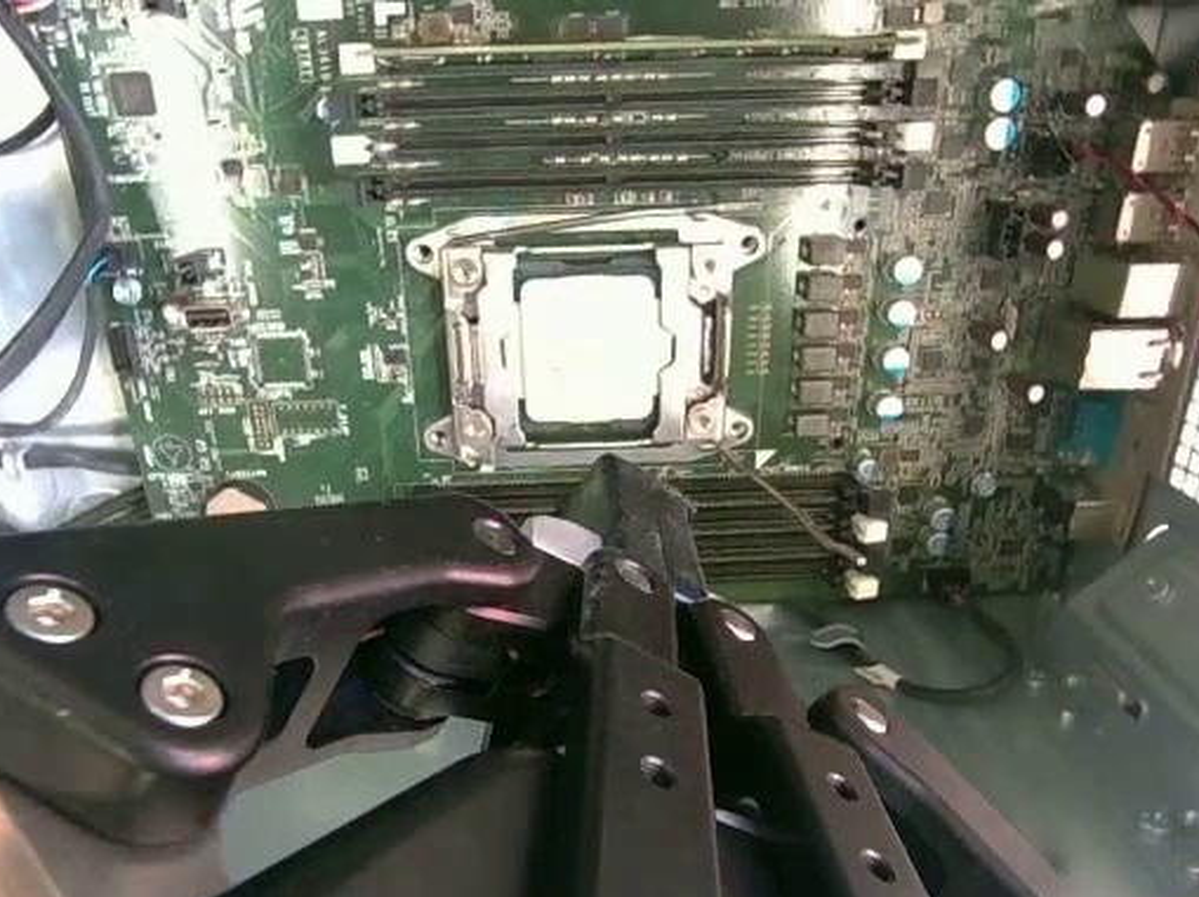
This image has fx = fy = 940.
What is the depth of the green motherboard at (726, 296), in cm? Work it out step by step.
Physical size ≈ 28.4 cm
Edges: (111, 296), (1061, 296)
Apparent size = 1061 − 111 = 950 px
Distance from the camera = focal length × physical size / apparent size = 940 × 28.4 / 950 = 28.1 cm
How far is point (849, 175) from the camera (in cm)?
26.2
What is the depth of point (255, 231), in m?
0.27
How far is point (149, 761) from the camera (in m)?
0.07
